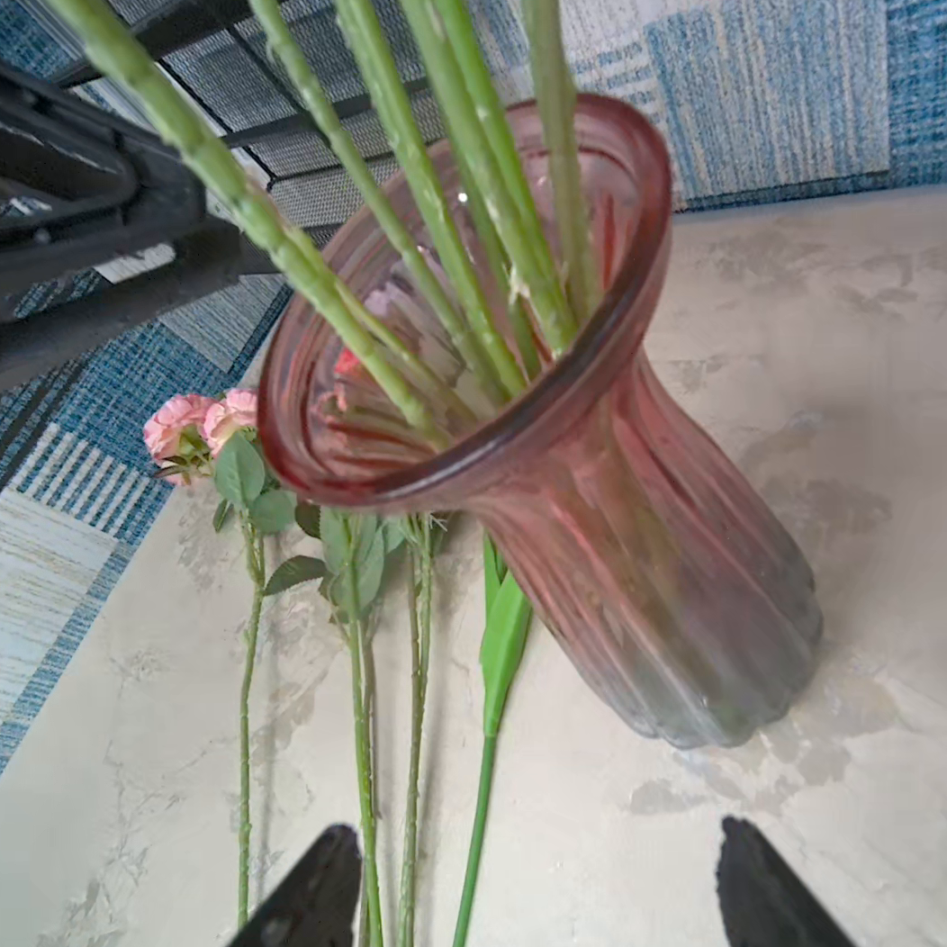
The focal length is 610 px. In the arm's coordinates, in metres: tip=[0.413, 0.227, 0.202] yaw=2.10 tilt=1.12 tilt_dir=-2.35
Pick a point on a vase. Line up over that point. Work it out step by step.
Vase: at (665, 577)
Going straight down, the gripper lands at: (770, 926)
Gap right in the picture: about 0.008 m (measured in the arm's xy plane; from this camera angle, the point appears left of the landing spot)
Gap up in the picture: about 0.077 m
Picture right, in the arm's axes = (cos(yaw), sin(yaw)) = (cos(2.10), sin(2.10)) = (-0.505, 0.863)
Picture up, in the arm's axes = (-sin(yaw), cos(yaw)) = (-0.863, -0.505)
Move = gap right * picture right + gap up * picture up = 0.008 * (-0.505, 0.863) + 0.077 * (-0.863, -0.505) = (-0.070, -0.032) m
Goal = tip + move = (0.413, 0.227) + (-0.070, -0.032) = (0.343, 0.195) m
Length of the move = sqrt((-0.070)^2 + (-0.032)^2) = 0.077 m
Lined up before moving (within 0.02 m)? 0.077 >= 0.02, so no
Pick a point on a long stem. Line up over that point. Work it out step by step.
Long stem: at (485, 783)
Going straight down, the gripper lands at: (770, 926)
Gap right in the picture: about -0.129 m
Gap up in the picture: about 0.059 m
Picture right, in the arm's axes = (cos(yaw), sin(yaw)) = (cos(2.10), sin(2.10)) = (-0.505, 0.863)
Picture up, in the arm's axes = (-sin(yaw), cos(yaw)) = (-0.863, -0.505)
Move = gap right * picture right + gap up * picture up = -0.129 * (-0.505, 0.863) + 0.059 * (-0.863, -0.505) = (0.014, -0.141) m
Goal = tip + move = (0.413, 0.227) + (0.014, -0.141) = (0.427, 0.086) m
Length of the move = sqrt(0.014^2 + (-0.141)^2) = 0.142 m
Lined up before moving (within 0.02 m)? 0.142 >= 0.02, so no
